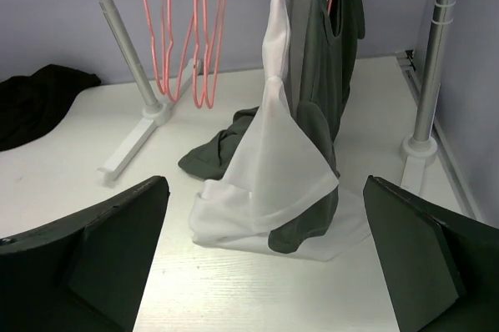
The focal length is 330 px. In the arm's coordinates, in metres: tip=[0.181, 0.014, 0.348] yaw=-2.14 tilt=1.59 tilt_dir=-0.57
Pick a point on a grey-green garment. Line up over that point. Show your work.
Grey-green garment: pixel (330, 47)
Going straight down, the gripper lands: below the image
Gap right in the image: about 0.061 m
Gap up in the image: about 0.244 m
Image right, in the arm's axes = (cos(yaw), sin(yaw)) = (cos(-2.14), sin(-2.14)) = (-0.539, -0.842)
Image up, in the arm's axes = (-sin(yaw), cos(yaw)) = (0.842, -0.539)
Move = gap right * image right + gap up * image up = 0.061 * (-0.539, -0.842) + 0.244 * (0.842, -0.539) = (0.173, -0.183) m
Goal = tip + move = (0.181, 0.014) + (0.173, -0.183) = (0.354, -0.169) m
Length of the move = sqrt(0.173^2 + (-0.183)^2) = 0.252 m
Lined up to begin with (within 0.02 m)? 0.252 >= 0.02, so no
